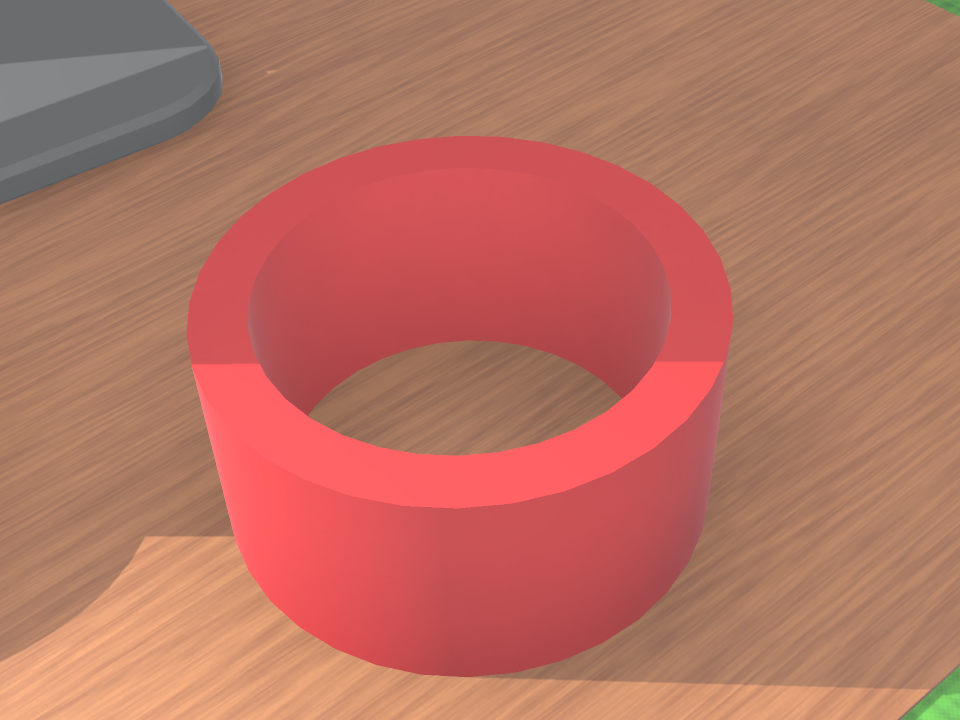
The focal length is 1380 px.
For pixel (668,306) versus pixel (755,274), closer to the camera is pixel (668,306).
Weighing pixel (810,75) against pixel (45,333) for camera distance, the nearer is pixel (45,333).
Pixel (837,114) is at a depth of 367 mm.
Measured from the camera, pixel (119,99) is 364 mm away.
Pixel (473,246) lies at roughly 290 mm from the camera.
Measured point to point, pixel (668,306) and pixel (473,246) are 54 mm apart.
